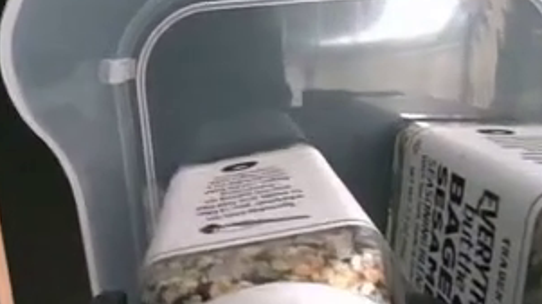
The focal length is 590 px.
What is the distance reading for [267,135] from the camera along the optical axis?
179 mm

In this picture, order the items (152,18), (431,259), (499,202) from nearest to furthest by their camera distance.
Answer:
(499,202), (431,259), (152,18)

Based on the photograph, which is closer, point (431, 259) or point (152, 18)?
point (431, 259)

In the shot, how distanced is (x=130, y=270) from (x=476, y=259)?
0.353ft

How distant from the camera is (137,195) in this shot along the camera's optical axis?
17.8cm

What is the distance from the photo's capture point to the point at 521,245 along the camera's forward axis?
0.110 m

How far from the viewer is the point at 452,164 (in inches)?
5.50

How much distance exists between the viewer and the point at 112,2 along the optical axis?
16.8 cm

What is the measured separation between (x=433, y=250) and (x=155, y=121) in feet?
0.281

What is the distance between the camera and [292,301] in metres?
0.076

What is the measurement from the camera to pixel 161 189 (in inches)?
7.04

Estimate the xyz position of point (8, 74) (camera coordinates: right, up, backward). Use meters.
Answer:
(-0.078, 0.023, -0.169)

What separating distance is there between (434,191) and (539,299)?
0.153 feet

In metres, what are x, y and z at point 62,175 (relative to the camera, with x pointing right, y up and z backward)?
(-0.065, -0.007, -0.176)

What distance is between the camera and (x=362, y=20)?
0.174 meters

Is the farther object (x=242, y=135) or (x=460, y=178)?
(x=242, y=135)
